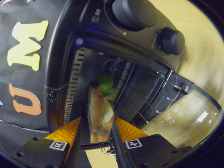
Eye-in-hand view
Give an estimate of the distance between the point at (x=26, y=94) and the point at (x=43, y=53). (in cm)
about 35.9 cm
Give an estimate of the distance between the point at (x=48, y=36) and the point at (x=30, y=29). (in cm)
about 16.5 cm
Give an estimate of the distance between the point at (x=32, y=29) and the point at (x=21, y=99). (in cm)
about 57.7 cm
